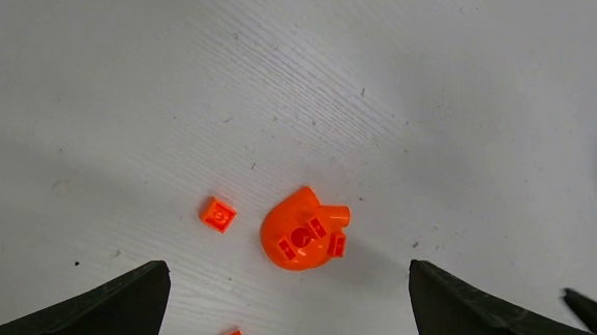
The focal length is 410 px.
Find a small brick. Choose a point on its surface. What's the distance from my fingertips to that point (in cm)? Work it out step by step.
Where the fingertips would meet: at (286, 269), depth ≈ 14.9 cm
Small brick: at (217, 214), depth ≈ 24.4 cm
Forward = object depth − fingertip depth = 24.4 − 14.9 = 9.5 cm
Right of the fingertips ≈ -4.5 cm
Down from the fingertips ≈ -2.3 cm
Distance = √(forward² + right² + down²) = √(9.5² + (-4.5)² + (-2.3)²) = 10.8 cm
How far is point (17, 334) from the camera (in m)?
0.082
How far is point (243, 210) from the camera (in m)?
0.255
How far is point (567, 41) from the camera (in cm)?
32.8
